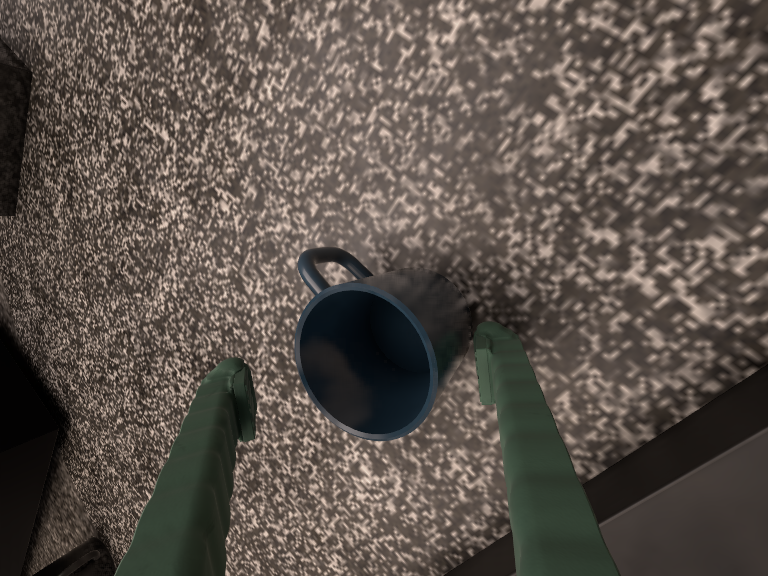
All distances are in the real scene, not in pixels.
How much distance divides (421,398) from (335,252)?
0.11m

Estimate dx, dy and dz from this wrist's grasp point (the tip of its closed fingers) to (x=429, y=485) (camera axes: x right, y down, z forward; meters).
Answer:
(0.050, 0.112, 0.064)

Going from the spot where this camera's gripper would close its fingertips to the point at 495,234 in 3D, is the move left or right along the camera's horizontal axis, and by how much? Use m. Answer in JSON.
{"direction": "right", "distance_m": 0.087}

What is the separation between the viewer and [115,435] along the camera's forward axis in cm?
52.7

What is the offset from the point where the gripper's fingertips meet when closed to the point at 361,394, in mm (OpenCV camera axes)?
(-3, 18, 5)

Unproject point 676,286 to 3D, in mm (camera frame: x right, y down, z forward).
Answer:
(164, -1, 195)

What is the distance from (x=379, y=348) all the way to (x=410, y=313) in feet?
0.39

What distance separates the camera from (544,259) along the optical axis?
223 millimetres

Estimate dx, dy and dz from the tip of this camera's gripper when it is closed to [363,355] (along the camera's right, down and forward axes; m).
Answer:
(-0.004, -0.002, 0.036)

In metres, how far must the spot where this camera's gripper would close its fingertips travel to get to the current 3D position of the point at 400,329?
0.05

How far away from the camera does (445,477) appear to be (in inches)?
11.14

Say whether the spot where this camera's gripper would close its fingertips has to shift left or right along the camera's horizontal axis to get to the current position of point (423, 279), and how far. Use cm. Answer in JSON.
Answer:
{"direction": "right", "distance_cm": 3.7}

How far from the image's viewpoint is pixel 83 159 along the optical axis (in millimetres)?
438

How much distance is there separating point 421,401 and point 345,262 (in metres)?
0.11

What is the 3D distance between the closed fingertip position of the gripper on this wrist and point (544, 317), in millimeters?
122

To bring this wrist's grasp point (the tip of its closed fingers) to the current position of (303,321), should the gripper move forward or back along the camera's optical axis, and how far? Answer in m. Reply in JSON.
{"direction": "back", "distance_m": 0.024}

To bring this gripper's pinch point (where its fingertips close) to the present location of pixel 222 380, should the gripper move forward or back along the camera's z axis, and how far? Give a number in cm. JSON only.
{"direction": "back", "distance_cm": 3.0}

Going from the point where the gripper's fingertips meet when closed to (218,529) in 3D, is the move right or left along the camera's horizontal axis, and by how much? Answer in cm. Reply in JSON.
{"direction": "left", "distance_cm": 3.7}

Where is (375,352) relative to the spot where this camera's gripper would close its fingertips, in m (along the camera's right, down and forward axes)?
(0.005, -0.002, 0.048)

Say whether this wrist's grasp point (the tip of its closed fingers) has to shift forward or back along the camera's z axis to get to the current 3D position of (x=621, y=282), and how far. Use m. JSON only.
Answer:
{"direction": "back", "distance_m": 0.021}
